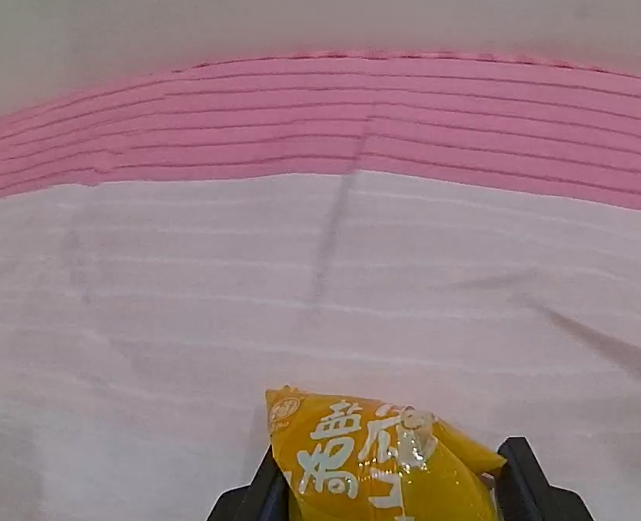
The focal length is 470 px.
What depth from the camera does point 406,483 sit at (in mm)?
87

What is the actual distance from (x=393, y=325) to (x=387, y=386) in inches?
0.90

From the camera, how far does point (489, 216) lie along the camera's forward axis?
0.183 metres

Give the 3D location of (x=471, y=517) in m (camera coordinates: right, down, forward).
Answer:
(0.030, 0.052, 0.083)

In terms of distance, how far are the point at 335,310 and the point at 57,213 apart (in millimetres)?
177

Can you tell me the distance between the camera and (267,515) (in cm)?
8.3

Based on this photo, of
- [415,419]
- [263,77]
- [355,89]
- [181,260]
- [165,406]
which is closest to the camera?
[415,419]

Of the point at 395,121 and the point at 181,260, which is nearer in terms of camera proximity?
the point at 181,260

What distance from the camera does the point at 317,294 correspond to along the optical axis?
165 millimetres

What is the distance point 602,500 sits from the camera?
99 millimetres

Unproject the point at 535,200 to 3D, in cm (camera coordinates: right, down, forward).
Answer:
(9.1, -2.8, 18.8)

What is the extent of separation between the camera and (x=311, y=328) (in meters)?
0.155

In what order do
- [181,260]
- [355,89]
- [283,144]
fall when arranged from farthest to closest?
[355,89] > [283,144] > [181,260]

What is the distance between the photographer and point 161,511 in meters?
0.117

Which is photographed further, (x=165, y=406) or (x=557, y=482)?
(x=165, y=406)

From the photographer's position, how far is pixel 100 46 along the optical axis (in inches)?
13.33

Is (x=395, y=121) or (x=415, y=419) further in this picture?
(x=395, y=121)

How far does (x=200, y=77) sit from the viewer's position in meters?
0.315

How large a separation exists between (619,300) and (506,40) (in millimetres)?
215

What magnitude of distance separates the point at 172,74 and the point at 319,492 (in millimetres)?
327

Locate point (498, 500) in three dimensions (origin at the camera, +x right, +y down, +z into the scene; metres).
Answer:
(0.040, 0.055, 0.093)

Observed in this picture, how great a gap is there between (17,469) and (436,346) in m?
0.153

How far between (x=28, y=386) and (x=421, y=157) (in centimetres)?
19.7
